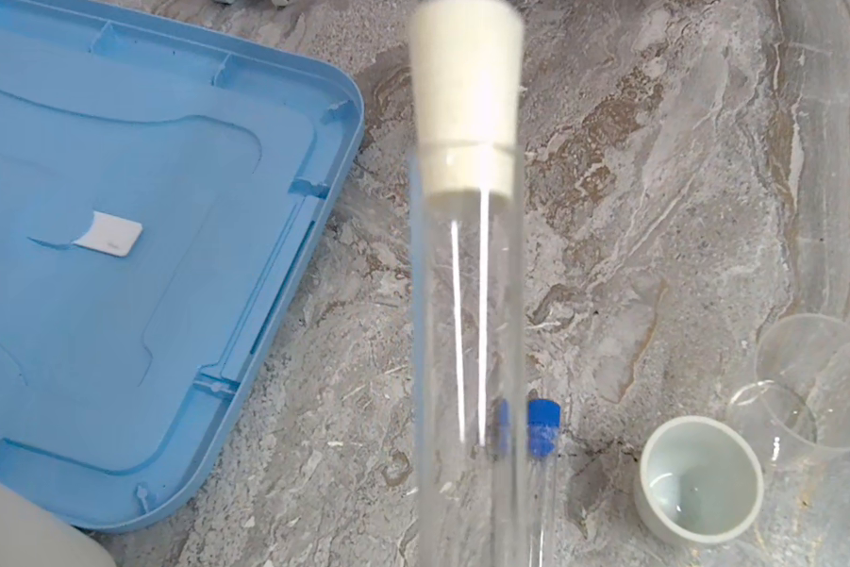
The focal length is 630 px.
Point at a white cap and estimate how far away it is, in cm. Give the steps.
Position in the image: (465, 28)
Opposite edges: (414, 94), (518, 94)
Size in pixels = 518 - 414 = 104 px
Real size ≈ 1.3 cm
Depth = focal length × real size / size in pixels = 630 × 1.3 / 104 = 7.9 cm
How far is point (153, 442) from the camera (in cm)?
26.6
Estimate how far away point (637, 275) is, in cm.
31.1
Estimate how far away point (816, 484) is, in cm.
27.0
